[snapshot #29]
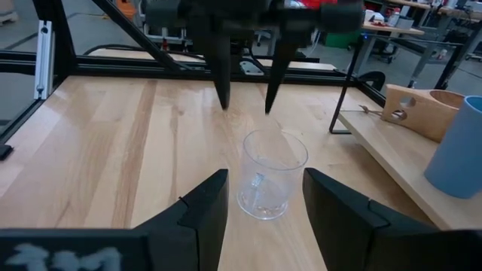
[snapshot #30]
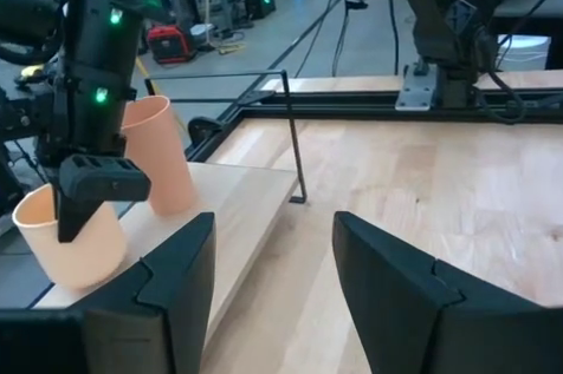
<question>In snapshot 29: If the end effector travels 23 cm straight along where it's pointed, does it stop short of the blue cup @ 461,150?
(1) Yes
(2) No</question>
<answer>2</answer>
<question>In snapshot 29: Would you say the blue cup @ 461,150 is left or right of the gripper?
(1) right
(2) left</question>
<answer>1</answer>
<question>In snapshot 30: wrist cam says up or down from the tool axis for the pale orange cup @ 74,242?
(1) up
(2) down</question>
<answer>2</answer>
